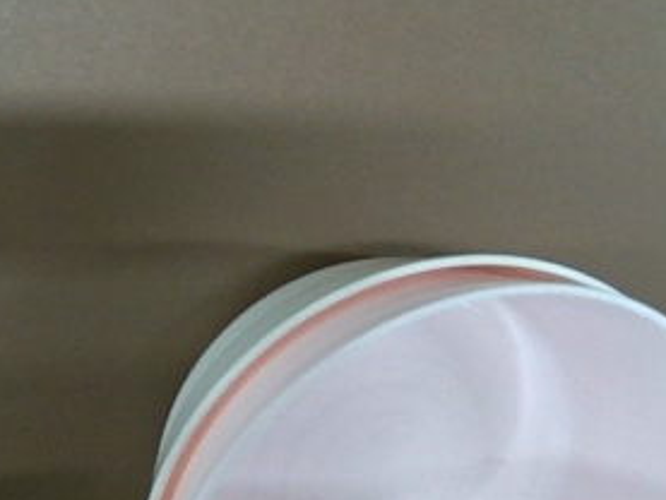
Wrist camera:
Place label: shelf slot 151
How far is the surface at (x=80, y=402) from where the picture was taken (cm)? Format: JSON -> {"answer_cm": 19.7}
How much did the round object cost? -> Can't tell from the photo.
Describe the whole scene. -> A pale, round object with a whitish rim and a pinkish-orange band is partly in view at the bottom right. The rest of the picture is a plain brown surface with soft shadows across it.
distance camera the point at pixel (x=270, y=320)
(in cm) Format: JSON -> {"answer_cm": 18.0}
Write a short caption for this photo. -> Pale round container on a brown surface
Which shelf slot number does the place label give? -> The label gives shelf slot 151.
